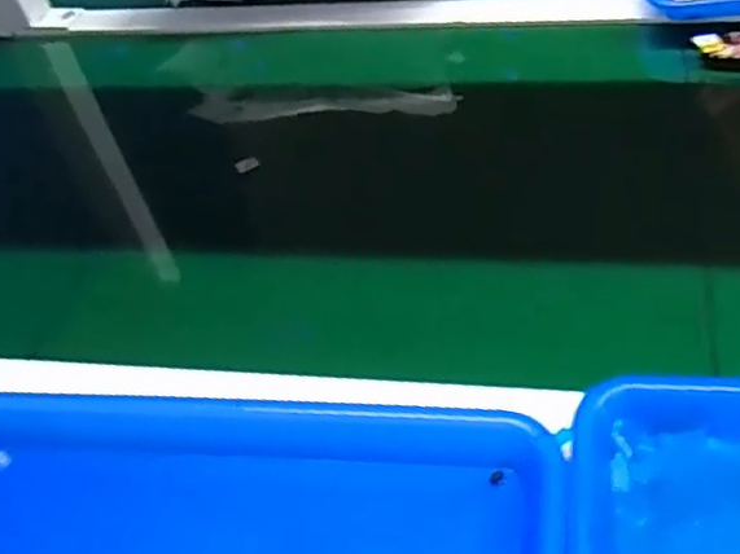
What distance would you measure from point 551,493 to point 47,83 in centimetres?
72.6

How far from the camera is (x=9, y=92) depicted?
2.772ft

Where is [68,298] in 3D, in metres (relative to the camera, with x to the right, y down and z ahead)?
(-0.350, 0.022, 0.993)

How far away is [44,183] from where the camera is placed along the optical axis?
36.07 inches

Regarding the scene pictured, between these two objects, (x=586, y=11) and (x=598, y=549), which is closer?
(x=598, y=549)

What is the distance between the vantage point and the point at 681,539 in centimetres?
35.4

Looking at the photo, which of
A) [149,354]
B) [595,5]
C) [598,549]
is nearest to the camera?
[598,549]

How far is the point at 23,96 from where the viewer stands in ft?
2.825

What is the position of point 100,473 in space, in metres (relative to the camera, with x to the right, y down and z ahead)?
(-0.151, 0.110, 0.488)

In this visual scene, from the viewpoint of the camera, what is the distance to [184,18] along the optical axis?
31.47 inches

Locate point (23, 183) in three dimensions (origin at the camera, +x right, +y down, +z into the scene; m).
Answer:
(-0.364, -0.103, 0.893)

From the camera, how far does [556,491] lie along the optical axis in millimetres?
360

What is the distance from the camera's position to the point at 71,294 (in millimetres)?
996

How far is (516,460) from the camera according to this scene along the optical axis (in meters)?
0.381

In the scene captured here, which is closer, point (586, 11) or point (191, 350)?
point (586, 11)

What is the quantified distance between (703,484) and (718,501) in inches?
0.40

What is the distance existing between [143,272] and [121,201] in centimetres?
11.2

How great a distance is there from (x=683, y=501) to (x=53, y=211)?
2.551ft

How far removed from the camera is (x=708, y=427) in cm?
38.2

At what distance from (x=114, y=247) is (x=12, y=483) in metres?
0.595

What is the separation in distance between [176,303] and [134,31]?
411 millimetres

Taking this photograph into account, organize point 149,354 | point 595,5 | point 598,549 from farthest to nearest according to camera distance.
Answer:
point 149,354 → point 595,5 → point 598,549

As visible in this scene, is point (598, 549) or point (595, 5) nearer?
point (598, 549)
